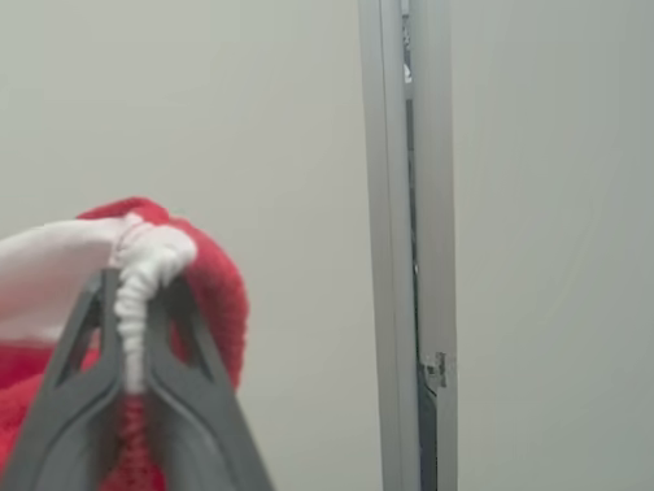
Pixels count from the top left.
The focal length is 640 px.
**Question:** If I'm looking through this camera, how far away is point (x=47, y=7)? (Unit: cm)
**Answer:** 71.1 cm

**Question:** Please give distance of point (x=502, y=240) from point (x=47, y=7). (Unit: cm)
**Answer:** 56.1 cm

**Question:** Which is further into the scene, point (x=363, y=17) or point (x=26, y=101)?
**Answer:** point (x=26, y=101)

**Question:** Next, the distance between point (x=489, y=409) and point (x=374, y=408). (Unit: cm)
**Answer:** 10.2 cm

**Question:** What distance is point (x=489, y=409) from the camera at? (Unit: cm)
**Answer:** 66.6 cm

